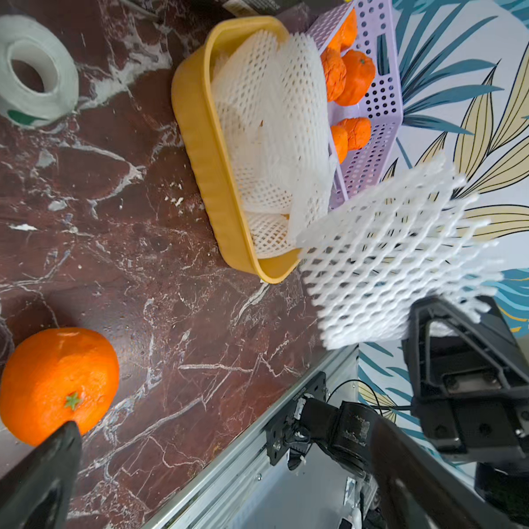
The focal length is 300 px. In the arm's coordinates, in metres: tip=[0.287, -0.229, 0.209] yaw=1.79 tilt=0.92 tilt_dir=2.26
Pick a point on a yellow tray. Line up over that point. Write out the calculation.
Yellow tray: at (200, 138)
Going straight down, the gripper lands at: (29, 320)
Offset right in the image ≈ 0.134 m
Offset up in the image ≈ 0.142 m
Image right, in the arm's axes = (cos(yaw), sin(yaw)) = (cos(1.79), sin(1.79)) = (-0.217, 0.976)
Image up, in the arm's axes = (-sin(yaw), cos(yaw)) = (-0.976, -0.217)
Move = offset right · image right + offset up · image up = 0.134 · (-0.217, 0.976) + 0.142 · (-0.976, -0.217) = (-0.168, 0.100) m
Goal = tip + move = (0.287, -0.229) + (-0.168, 0.100) = (0.119, -0.129) m
Length of the move = √((-0.168)² + 0.100²) = 0.196 m
Lined up before the move (within 0.02 m)? 0.196 ≥ 0.02, so no
